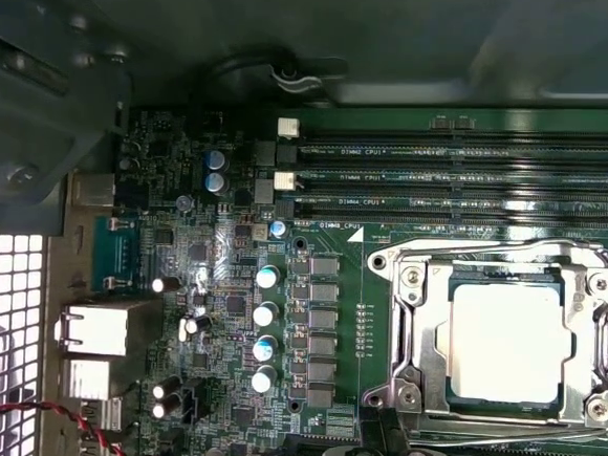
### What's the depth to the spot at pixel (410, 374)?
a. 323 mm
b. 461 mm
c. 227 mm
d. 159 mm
d

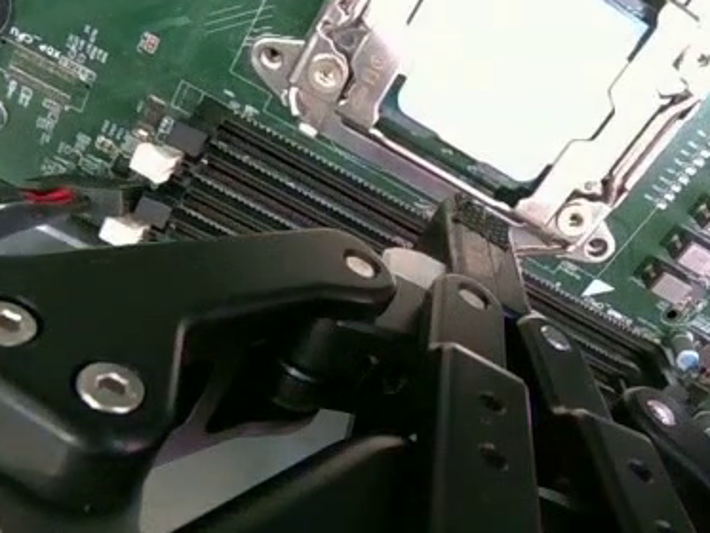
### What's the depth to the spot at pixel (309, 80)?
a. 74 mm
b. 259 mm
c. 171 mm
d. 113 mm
c

